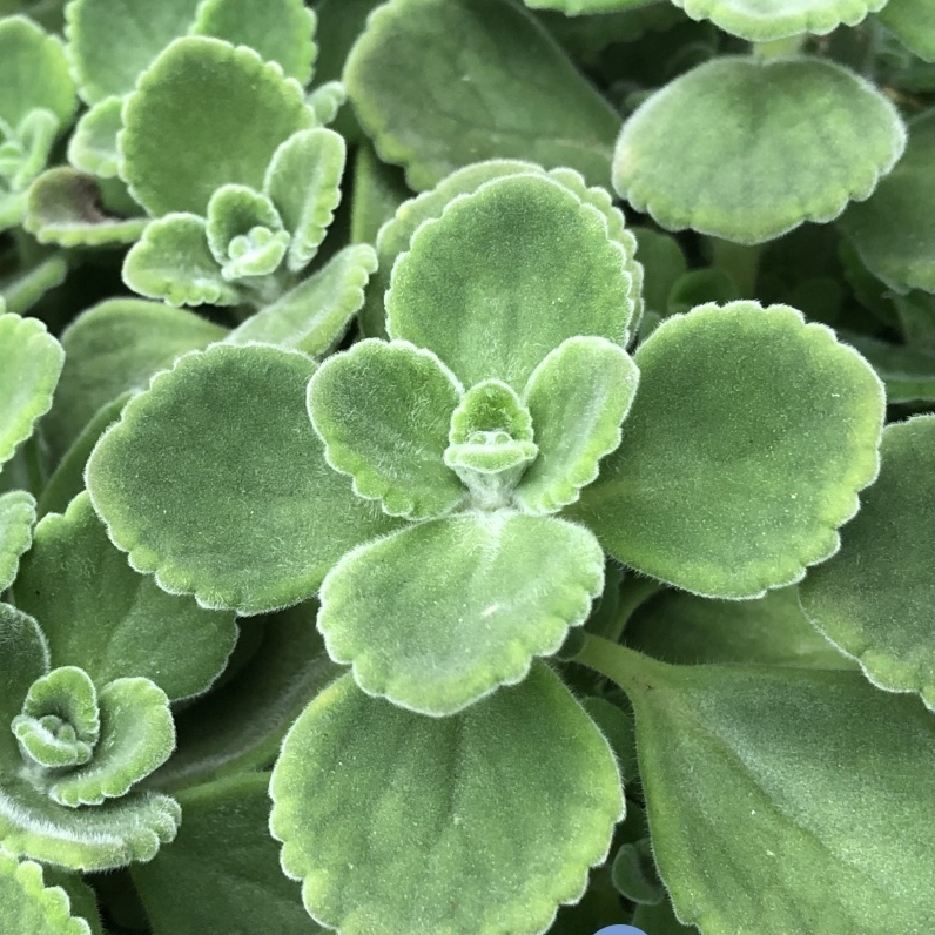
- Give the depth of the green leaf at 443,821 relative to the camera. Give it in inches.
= 9.3
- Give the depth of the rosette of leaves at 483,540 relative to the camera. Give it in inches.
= 9.6
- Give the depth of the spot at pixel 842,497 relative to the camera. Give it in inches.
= 9.0
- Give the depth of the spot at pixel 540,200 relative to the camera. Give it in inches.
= 9.9
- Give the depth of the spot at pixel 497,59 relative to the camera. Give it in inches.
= 12.4
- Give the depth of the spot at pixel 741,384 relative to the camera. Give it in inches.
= 9.4
